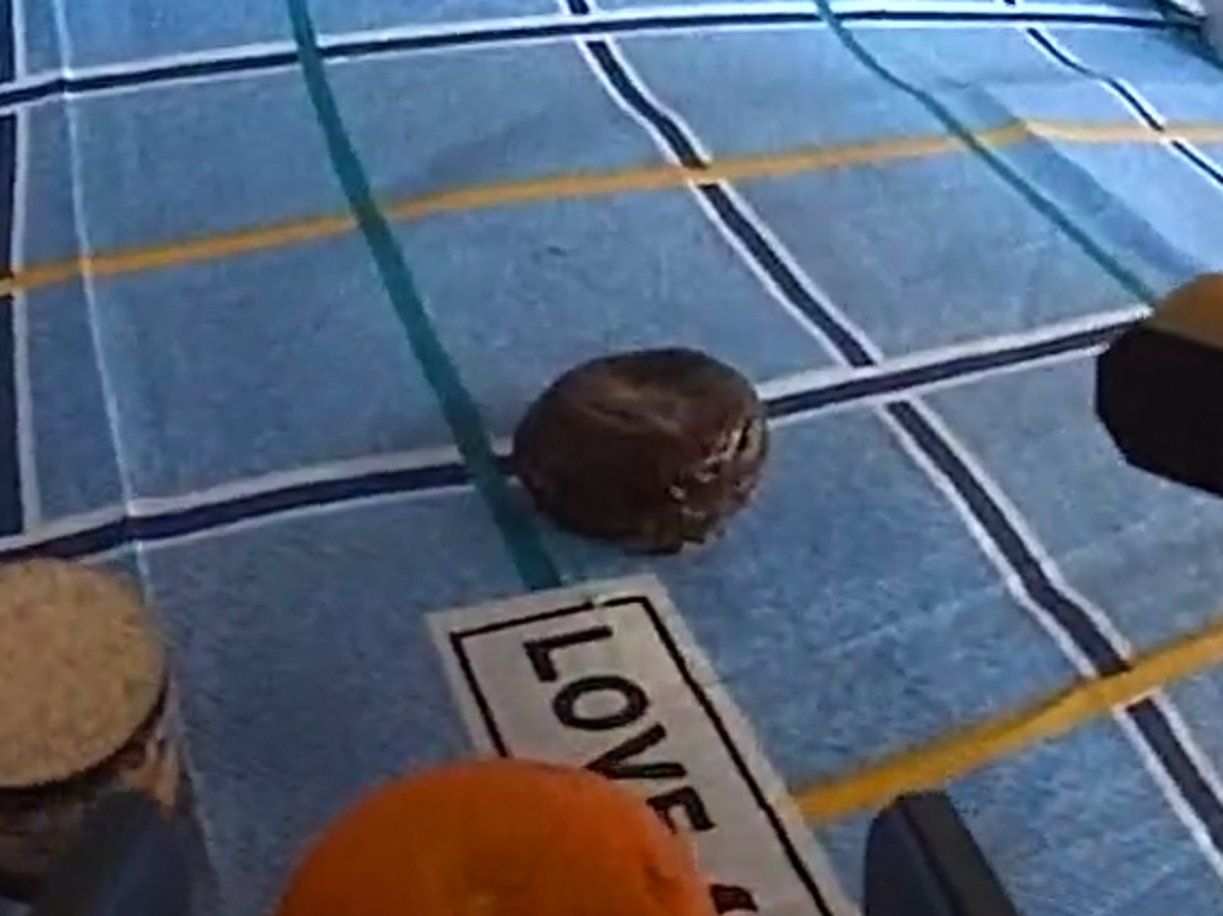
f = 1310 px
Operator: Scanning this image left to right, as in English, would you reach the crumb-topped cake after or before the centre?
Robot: Before
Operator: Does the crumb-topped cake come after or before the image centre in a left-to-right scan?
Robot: Before
